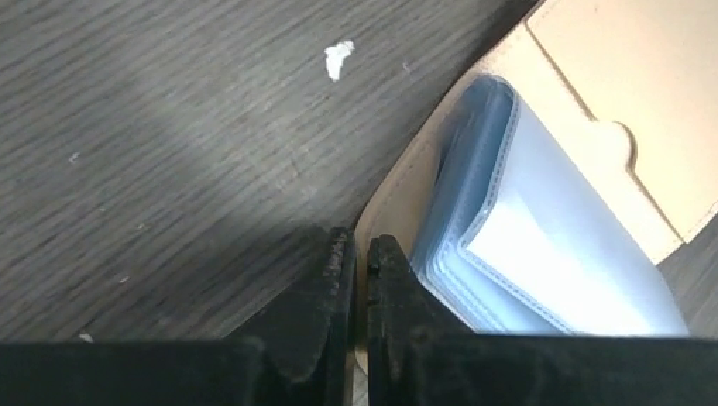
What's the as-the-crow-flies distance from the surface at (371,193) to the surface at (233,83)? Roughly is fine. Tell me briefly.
~45 mm
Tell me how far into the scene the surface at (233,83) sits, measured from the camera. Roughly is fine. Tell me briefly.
Estimated at 134 mm.
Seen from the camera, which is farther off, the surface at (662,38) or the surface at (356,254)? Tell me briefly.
The surface at (662,38) is the farther one.
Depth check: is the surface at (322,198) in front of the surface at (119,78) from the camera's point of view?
no
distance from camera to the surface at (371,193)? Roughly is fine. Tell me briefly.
The camera is 156 mm from the surface at (371,193).
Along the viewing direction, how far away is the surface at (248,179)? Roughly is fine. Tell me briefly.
139 mm or so.
